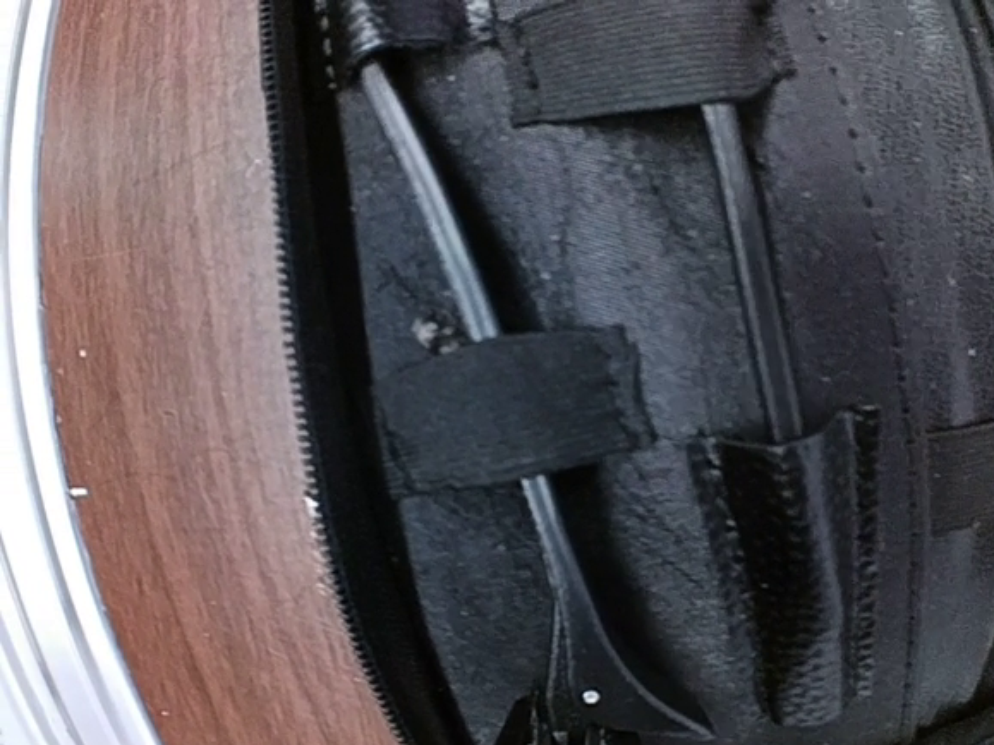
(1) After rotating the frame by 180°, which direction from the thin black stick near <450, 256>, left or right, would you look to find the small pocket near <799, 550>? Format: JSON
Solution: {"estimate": "left"}
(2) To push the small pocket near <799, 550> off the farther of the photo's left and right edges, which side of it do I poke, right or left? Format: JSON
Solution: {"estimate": "right"}
